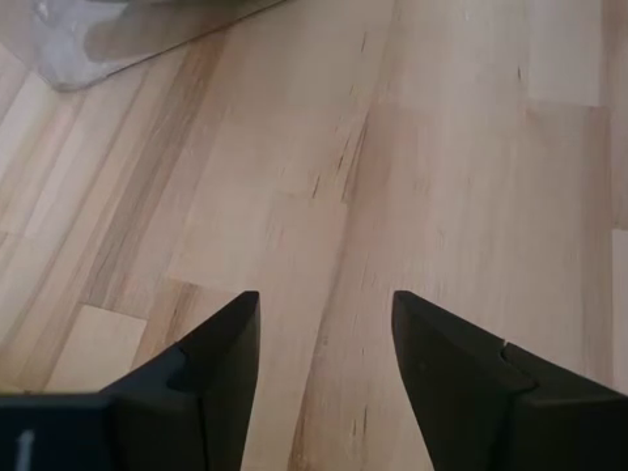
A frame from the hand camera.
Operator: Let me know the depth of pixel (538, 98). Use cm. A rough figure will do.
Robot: ~27 cm
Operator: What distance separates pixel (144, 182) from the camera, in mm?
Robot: ~261 mm
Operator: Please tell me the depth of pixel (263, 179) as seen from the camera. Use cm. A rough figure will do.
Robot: ~26 cm
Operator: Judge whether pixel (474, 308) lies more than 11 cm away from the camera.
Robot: yes
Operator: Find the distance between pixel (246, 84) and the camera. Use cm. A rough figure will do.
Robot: ~29 cm
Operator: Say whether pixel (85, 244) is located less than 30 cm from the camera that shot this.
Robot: yes
